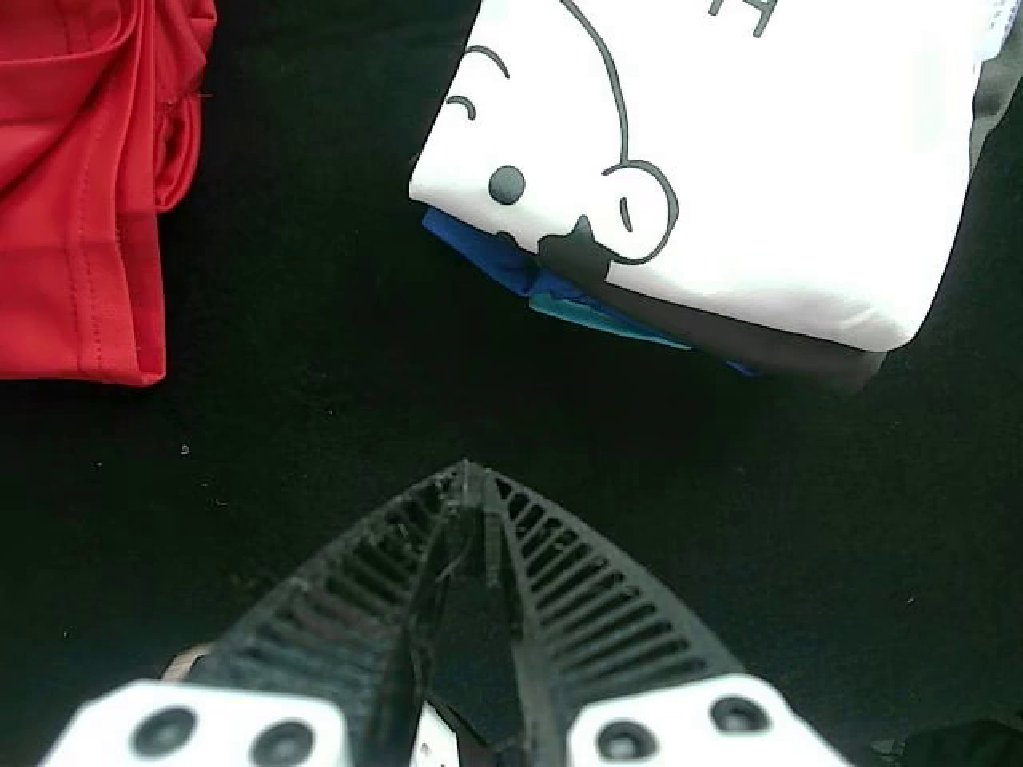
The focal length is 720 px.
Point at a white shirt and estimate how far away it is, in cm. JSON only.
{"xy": [720, 144], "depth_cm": 20.1}
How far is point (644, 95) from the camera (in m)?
0.20
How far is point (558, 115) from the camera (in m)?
0.20
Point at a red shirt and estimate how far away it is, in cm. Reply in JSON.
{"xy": [80, 178], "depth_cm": 22.3}
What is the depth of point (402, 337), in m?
0.27
